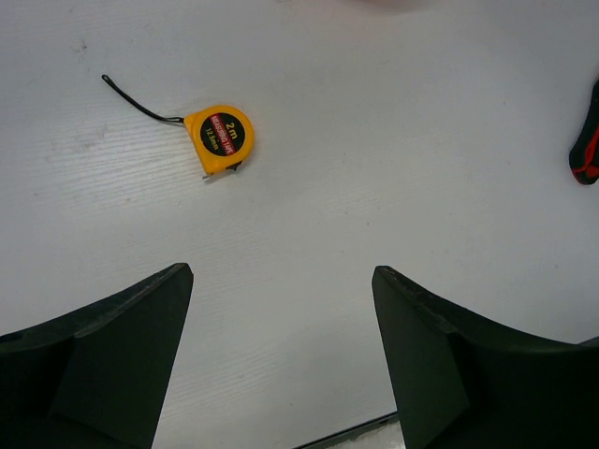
Query: If the image is turned a quarter turn counterclockwise, does the tape measure at pixel column 221, row 131 end up lower or higher than the red-black utility knife at pixel column 583, row 154? Return JSON.
Result: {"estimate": "lower"}
Query: Swiping the tape measure at pixel column 221, row 131 toward the gripper: left or right, from the camera's view? Return JSON.
Result: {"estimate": "right"}
Query: Should the gripper head right in the camera's view if it wants to get sideways closer to the red-black utility knife at pixel column 583, row 154? Return JSON.
Result: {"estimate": "yes"}
